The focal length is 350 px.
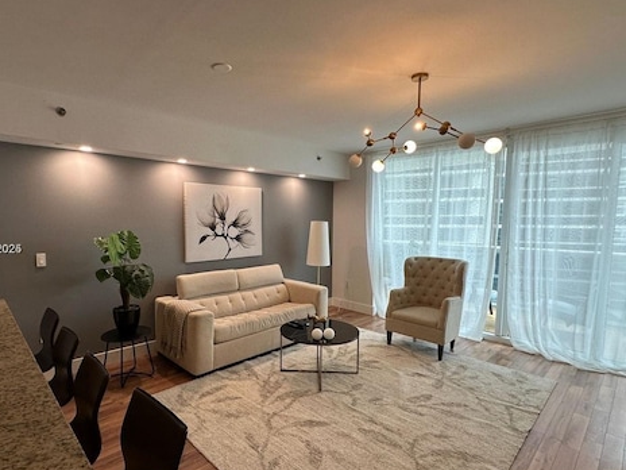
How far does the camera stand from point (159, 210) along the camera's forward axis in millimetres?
3782

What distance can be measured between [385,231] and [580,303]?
238 centimetres

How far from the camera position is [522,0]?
5.93ft

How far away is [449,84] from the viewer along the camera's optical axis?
9.31ft

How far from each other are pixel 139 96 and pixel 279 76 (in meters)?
1.27

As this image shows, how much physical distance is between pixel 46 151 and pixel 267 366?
9.57 feet

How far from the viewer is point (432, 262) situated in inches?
175

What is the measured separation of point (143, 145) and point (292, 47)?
6.18 feet

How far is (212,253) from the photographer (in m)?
4.25

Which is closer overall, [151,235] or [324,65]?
[324,65]

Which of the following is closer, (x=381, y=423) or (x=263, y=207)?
(x=381, y=423)

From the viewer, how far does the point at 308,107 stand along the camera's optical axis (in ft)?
10.9

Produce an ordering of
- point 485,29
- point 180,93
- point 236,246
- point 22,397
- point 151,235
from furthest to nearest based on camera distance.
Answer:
point 236,246, point 151,235, point 180,93, point 485,29, point 22,397

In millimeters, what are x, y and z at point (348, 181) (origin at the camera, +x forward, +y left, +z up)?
(5872, -549, 857)

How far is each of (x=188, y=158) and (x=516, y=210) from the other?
3715 millimetres

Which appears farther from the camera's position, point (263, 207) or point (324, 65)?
point (263, 207)

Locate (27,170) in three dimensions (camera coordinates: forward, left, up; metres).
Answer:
(2.88, 2.52, 0.56)

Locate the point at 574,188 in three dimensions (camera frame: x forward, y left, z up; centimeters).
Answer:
(393, -267, 47)

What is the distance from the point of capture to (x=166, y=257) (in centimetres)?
384

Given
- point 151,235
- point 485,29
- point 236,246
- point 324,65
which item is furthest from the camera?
point 236,246

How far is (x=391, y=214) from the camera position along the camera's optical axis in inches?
208

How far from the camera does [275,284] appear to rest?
15.4 ft

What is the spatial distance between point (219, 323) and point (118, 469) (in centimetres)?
163
